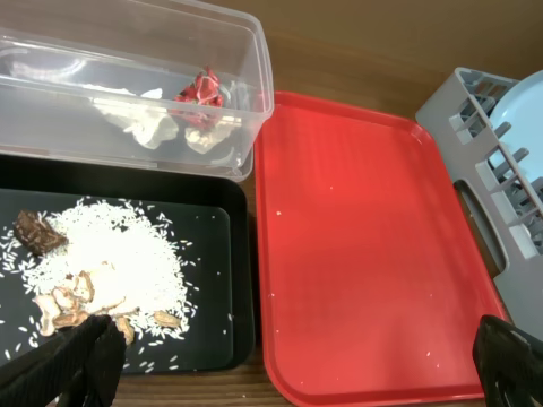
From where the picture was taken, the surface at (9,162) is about 33.7 cm away.
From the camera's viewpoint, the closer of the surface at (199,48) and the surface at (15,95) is the surface at (15,95).
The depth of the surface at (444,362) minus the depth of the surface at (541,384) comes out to 30.9 cm.
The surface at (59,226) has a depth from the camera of 34.6 cm.
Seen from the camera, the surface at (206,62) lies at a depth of 50.5 cm.
